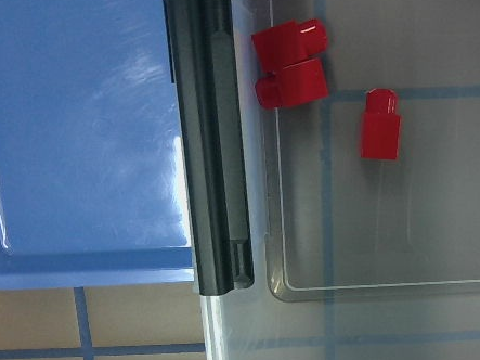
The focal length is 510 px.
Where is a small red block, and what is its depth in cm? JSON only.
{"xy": [298, 85], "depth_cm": 41.7}
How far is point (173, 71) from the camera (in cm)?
27.0
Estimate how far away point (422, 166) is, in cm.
46.9
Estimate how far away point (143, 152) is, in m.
0.463
